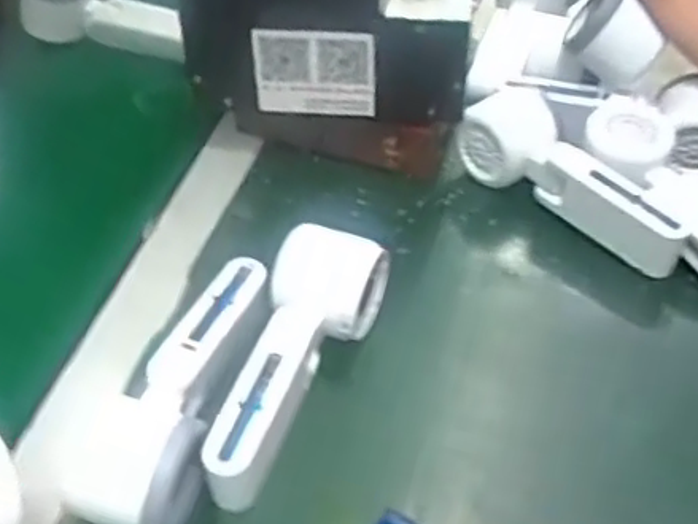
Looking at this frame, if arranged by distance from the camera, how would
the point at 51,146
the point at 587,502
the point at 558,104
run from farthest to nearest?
the point at 51,146, the point at 558,104, the point at 587,502

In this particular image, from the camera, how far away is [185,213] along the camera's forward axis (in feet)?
2.00

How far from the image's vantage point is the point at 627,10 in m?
0.59

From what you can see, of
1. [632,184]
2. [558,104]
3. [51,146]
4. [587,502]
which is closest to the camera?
[587,502]

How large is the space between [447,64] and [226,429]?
0.27 m

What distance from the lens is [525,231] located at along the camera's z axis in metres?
0.60

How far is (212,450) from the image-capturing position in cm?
42.6

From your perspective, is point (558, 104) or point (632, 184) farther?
point (558, 104)

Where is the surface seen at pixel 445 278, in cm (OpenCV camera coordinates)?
(5.9, 1.0, 56.0)

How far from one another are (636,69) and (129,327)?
37.1cm

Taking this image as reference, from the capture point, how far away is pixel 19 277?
1.41 meters

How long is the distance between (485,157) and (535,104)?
0.161 feet

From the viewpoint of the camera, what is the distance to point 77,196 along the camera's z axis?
4.387 ft

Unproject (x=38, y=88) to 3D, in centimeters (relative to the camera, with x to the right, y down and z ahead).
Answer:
(-40.4, -22.7, 119.8)

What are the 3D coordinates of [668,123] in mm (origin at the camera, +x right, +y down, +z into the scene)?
(207, -90, 594)

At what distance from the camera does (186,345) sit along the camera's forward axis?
46.6cm

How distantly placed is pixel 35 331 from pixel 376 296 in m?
1.06

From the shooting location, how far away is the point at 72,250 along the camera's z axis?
1.40 meters

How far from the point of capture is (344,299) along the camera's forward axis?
0.50 m

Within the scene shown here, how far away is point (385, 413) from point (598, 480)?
113 mm

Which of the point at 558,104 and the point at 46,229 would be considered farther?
the point at 46,229

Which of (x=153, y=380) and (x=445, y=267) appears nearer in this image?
(x=153, y=380)

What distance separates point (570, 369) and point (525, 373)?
0.084ft
